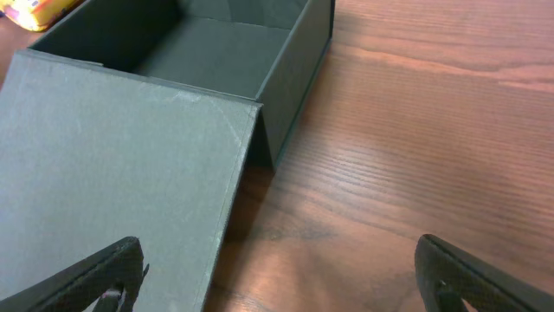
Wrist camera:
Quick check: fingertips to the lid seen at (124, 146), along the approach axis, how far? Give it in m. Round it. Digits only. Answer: 0.08
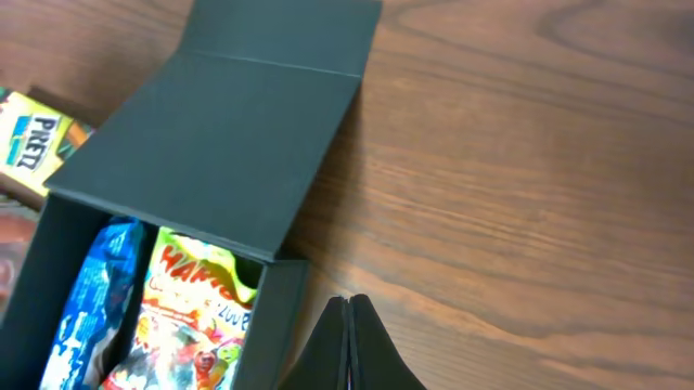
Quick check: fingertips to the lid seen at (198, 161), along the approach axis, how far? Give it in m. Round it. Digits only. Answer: 0.19
